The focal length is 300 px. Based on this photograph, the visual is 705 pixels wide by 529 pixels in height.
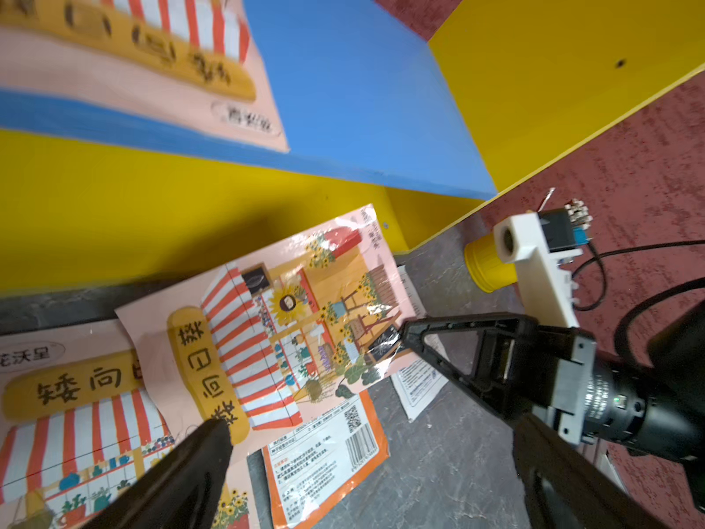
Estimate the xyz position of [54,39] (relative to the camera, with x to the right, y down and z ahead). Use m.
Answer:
(-0.088, -0.063, 0.094)

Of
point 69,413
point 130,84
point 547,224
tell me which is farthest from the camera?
point 547,224

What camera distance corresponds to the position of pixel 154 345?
0.196 meters

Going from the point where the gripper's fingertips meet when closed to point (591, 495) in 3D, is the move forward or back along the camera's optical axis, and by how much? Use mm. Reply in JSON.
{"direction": "back", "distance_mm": 35}

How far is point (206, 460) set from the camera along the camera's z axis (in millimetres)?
87

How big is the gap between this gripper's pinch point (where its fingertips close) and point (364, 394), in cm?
19.7

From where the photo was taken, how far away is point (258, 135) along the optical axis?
0.428 ft

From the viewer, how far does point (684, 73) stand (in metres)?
0.203

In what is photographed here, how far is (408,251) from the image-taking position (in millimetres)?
402

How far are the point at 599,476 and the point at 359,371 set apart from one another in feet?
0.485

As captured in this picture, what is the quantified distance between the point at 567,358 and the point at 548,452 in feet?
0.397

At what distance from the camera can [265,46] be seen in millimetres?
158

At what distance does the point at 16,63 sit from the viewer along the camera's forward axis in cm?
8.6

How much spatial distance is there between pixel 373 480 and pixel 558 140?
0.332 metres

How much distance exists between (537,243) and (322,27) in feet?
0.678

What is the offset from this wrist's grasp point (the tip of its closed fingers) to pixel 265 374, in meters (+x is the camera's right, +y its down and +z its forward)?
(-0.059, 0.014, 0.093)

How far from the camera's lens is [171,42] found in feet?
0.391

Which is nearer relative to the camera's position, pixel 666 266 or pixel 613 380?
pixel 613 380

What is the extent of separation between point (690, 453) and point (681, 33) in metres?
0.274

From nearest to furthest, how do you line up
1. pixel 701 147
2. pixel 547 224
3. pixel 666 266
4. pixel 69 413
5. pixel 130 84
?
1. pixel 130 84
2. pixel 69 413
3. pixel 547 224
4. pixel 701 147
5. pixel 666 266

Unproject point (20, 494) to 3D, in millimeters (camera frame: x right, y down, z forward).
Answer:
(-155, 101, 150)

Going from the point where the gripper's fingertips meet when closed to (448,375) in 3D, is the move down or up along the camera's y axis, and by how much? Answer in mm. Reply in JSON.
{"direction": "down", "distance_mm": 22}

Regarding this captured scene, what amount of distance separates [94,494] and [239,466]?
2.86 inches

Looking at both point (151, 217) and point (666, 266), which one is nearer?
point (151, 217)

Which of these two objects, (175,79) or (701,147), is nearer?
(175,79)

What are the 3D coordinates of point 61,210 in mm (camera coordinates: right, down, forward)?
(-178, -31, 195)

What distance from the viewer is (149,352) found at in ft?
0.639
